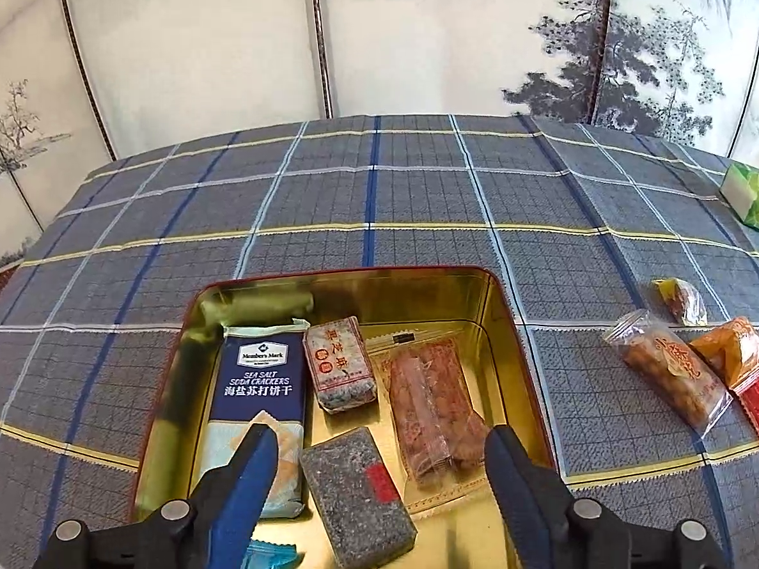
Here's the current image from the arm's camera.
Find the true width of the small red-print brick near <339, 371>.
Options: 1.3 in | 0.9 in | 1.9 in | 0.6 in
1.3 in
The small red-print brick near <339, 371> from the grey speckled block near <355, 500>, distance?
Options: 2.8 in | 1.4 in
2.8 in
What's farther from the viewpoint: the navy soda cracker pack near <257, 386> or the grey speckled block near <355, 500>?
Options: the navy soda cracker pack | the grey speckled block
the navy soda cracker pack
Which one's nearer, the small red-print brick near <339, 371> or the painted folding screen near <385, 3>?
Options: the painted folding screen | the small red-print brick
the small red-print brick
